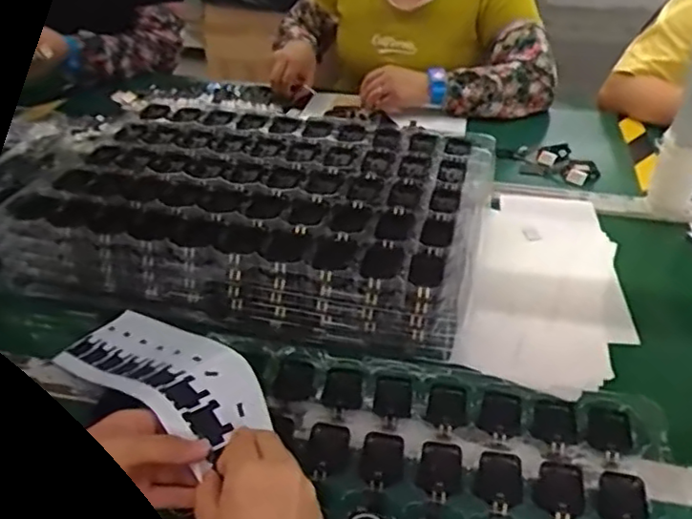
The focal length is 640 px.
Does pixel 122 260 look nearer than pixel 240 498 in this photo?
No

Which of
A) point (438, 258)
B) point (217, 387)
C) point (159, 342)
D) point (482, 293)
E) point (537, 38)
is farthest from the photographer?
point (537, 38)

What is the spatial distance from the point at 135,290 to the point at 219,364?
0.195 m

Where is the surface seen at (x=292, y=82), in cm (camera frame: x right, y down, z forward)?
(-9.5, -31.6, 113.7)

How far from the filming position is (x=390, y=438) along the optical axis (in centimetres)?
52.5

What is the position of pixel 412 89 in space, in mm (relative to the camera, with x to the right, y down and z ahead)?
(116, -296, 1101)

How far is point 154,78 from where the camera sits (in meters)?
1.288

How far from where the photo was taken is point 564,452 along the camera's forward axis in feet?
1.716

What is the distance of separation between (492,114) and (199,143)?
51.9 cm

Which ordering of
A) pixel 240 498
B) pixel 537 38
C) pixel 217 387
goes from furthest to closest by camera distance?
pixel 537 38
pixel 217 387
pixel 240 498

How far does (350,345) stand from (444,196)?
0.674 feet

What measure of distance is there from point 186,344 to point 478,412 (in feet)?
0.866

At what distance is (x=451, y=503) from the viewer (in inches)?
19.05

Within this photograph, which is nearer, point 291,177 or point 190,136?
point 291,177

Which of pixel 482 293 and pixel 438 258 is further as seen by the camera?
pixel 482 293

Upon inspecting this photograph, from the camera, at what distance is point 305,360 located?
599 mm

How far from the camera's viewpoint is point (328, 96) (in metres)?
1.149

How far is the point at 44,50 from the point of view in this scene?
1.128 m

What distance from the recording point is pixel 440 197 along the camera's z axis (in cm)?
71.2

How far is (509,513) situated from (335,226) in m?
0.317

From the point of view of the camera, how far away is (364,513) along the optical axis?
477 mm

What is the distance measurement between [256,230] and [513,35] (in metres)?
0.670

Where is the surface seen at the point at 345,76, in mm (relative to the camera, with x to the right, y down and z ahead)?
(-2, -356, 1237)
